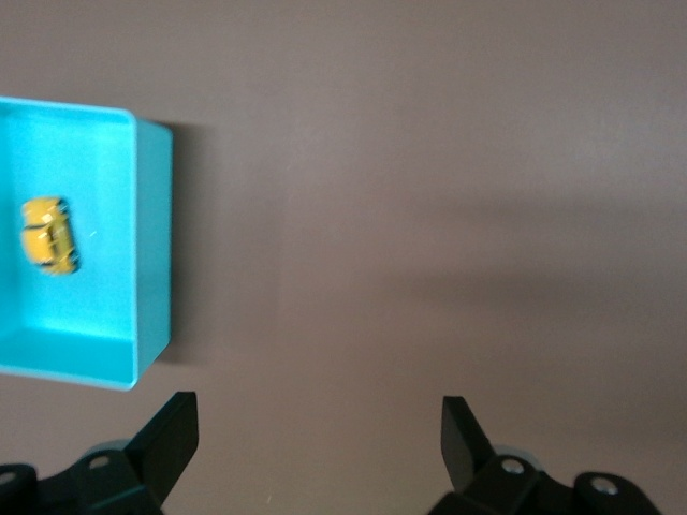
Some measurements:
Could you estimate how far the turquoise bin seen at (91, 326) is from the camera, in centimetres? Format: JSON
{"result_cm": 59.2}
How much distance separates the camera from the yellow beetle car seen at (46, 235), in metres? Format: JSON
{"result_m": 0.532}
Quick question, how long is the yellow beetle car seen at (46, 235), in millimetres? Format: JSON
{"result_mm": 102}
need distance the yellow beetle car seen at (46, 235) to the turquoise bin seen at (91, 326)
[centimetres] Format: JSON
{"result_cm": 14.2}
